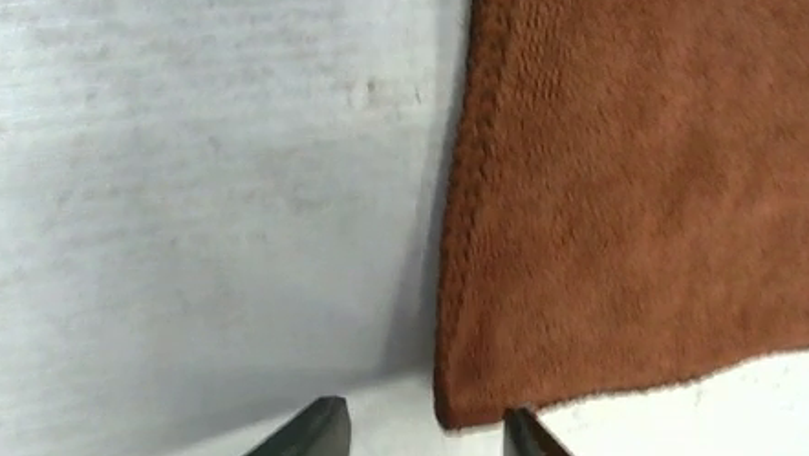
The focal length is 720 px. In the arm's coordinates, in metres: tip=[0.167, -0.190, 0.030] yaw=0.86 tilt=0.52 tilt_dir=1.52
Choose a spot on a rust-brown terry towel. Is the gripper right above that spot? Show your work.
Rust-brown terry towel: pixel (749, 121)
Going straight down, the gripper lands at: (395, 375)
Error right in the image ≈ 0.081 m
Error up in the image ≈ 0.050 m
Image right, in the arm's axes = (cos(yaw), sin(yaw)) = (cos(0.86), sin(0.86)) = (0.652, 0.758)
Image up, in the arm's axes = (-sin(yaw), cos(yaw)) = (-0.758, 0.652)
Move = error right × image right + error up × image up = 0.081 × (0.652, 0.758) + 0.050 × (-0.758, 0.652) = (0.015, 0.094) m
Goal = tip + move = (0.167, -0.190) + (0.015, 0.094) = (0.182, -0.096) m
Distance to move = √(0.015² + 0.094²) = 0.095 m
Lined up (within 0.02 m)? 0.095 ≥ 0.02, so no
